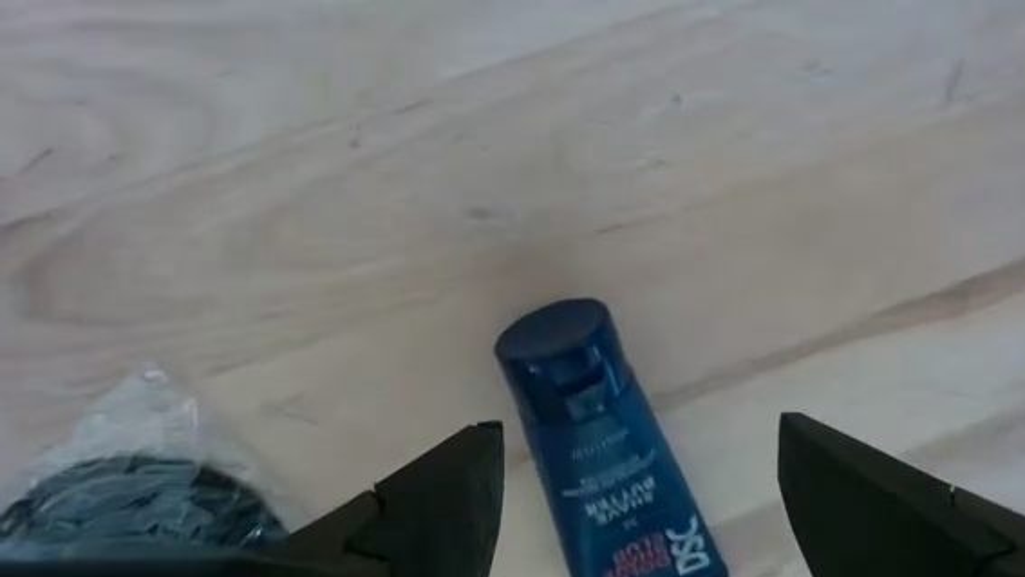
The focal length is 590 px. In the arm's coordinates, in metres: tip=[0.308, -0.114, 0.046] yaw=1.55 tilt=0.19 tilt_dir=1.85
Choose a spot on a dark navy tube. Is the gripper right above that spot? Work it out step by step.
Dark navy tube: pixel (606, 474)
Where the gripper would land: (603, 377)
Gap right in the image ~ 0.002 m
Gap up in the image ~ -0.027 m
Image right, in the arm's axes = (cos(yaw), sin(yaw)) = (cos(1.55), sin(1.55)) = (0.021, 1.000)
Image up, in the arm's axes = (-sin(yaw), cos(yaw)) = (-1.000, 0.021)
Move = gap right * image right + gap up * image up = 0.002 * (0.021, 1.000) + (-0.027) * (-1.000, 0.021) = (0.027, 0.001) m
Target = tip + move = (0.308, -0.114) + (0.027, 0.001) = (0.335, -0.113) m
Distance to move = sqrt(0.027**2 + 0.001**2) = 0.027 m
Lined up (within 0.02 m)? 0.027 >= 0.02, so no
